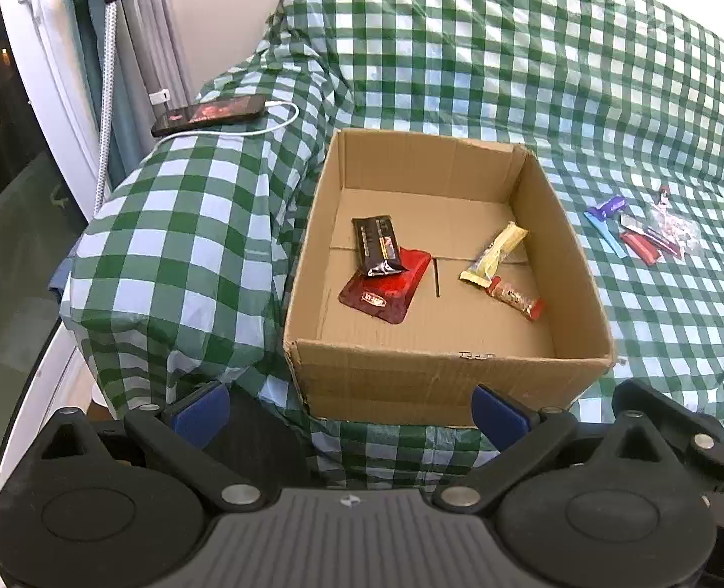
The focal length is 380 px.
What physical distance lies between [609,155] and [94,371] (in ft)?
3.274

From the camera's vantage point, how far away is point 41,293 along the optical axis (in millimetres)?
841

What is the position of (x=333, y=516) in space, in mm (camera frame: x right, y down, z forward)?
(-4, 37, 54)

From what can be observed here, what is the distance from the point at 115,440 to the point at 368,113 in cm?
77.4

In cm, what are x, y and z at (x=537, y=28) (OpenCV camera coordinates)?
(36.0, -53.8, 55.3)

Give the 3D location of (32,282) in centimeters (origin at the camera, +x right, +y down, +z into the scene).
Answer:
(-99.9, -3.6, 80.5)

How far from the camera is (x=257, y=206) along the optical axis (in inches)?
15.84

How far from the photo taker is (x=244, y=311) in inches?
13.78

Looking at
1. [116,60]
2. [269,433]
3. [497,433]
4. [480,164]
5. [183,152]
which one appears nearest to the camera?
[497,433]

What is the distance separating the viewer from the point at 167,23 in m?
0.716

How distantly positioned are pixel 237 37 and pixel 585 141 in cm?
92.5

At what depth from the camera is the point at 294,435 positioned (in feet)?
1.218

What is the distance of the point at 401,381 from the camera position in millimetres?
296

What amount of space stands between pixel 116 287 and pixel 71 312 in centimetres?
4.7

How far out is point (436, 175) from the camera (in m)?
0.522

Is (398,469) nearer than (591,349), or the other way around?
(591,349)

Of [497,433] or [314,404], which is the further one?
[314,404]

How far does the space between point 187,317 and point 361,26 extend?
65.6 centimetres

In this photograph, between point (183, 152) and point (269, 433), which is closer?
point (269, 433)

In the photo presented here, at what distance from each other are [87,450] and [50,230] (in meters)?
1.222

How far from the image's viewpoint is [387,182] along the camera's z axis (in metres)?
0.540

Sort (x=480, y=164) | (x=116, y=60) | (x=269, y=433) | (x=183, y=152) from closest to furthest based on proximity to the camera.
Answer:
(x=269, y=433) < (x=183, y=152) < (x=480, y=164) < (x=116, y=60)

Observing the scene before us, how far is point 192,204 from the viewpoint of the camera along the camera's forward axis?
342 mm
